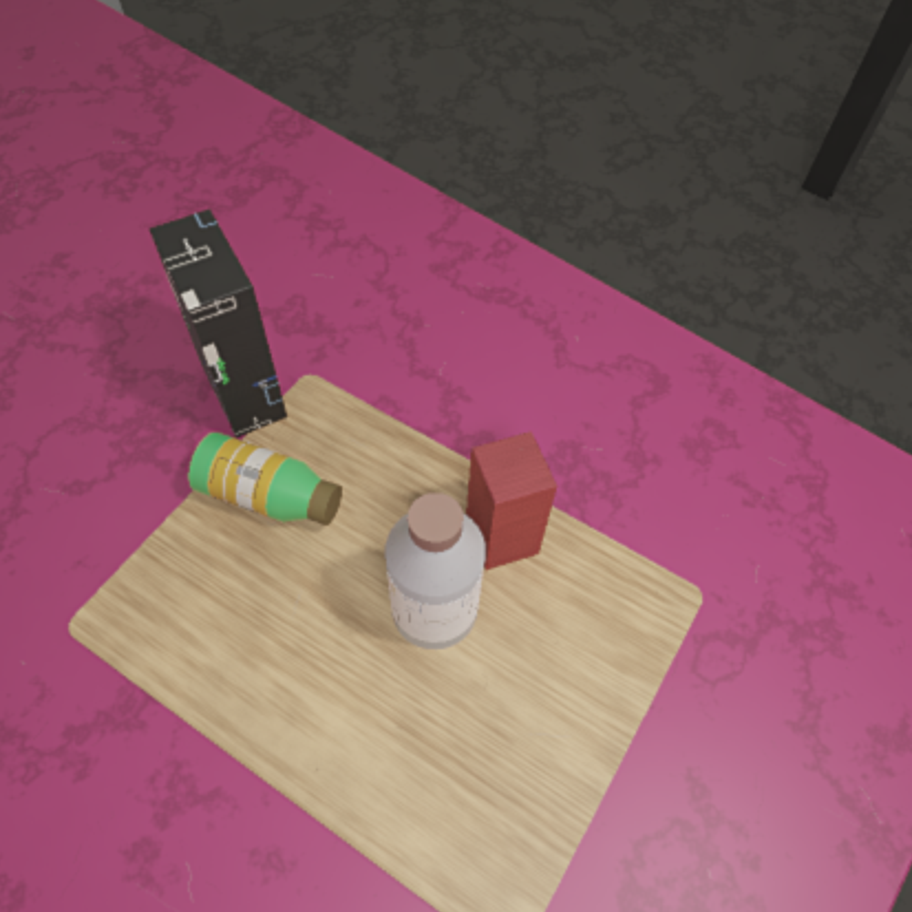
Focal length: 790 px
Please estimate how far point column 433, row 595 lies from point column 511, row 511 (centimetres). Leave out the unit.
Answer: 8
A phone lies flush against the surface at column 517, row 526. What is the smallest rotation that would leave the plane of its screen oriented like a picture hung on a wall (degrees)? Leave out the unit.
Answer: 0
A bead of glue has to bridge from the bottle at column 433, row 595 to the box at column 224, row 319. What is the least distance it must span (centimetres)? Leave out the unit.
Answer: 17
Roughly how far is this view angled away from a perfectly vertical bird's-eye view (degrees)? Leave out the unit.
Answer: 32
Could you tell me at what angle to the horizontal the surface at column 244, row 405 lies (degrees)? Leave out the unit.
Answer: 90
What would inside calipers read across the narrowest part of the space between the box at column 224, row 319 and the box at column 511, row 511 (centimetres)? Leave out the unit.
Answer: 16
